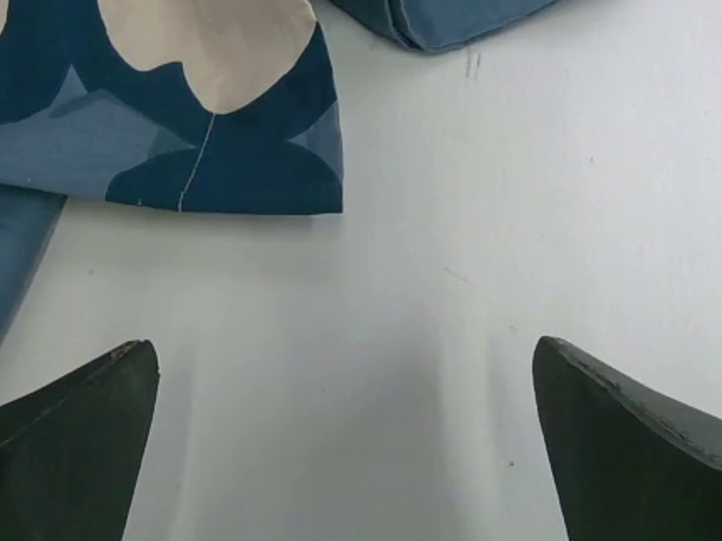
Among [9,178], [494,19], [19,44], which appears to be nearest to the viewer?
[9,178]

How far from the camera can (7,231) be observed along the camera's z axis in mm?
196

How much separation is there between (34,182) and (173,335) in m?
0.060

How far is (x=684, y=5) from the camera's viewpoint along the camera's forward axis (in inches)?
10.08

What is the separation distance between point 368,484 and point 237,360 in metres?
0.052

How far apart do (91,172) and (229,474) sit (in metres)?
0.097

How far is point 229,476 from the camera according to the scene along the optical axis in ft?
0.584

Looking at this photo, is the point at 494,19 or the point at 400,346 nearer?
the point at 400,346

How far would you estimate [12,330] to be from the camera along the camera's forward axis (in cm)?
19.6

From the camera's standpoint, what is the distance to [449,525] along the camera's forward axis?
0.568ft

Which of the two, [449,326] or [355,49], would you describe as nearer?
[449,326]

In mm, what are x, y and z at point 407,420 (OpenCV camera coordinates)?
(13, 42, 185)

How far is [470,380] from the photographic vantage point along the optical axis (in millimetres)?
190

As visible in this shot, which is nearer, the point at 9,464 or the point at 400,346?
the point at 9,464

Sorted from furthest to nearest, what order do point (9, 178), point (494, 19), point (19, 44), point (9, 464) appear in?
1. point (494, 19)
2. point (19, 44)
3. point (9, 178)
4. point (9, 464)

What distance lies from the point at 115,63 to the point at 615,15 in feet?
0.615

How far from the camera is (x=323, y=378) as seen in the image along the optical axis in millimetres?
190

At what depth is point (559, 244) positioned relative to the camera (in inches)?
8.24

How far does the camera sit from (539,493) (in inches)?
6.96

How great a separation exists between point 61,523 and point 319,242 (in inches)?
4.90

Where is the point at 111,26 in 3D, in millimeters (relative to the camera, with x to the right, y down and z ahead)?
(-90, -88, 233)

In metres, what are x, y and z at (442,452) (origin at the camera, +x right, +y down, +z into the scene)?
(0.022, 0.050, 0.181)
